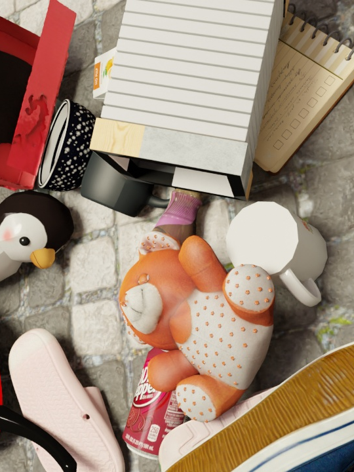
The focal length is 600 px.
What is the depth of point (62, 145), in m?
0.764
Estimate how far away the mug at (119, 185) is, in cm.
74.3
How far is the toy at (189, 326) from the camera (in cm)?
59.6
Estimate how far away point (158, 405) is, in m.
0.632
